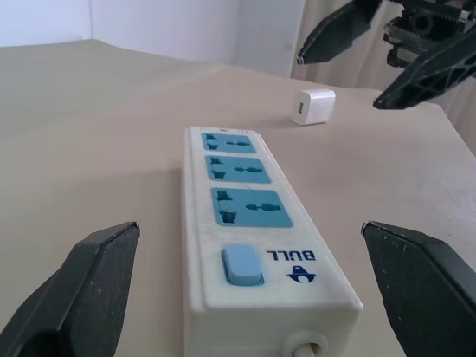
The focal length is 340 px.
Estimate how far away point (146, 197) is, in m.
0.223
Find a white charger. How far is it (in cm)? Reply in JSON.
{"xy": [313, 107], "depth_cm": 39.3}
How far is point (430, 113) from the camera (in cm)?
52.9
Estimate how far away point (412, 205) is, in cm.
25.7
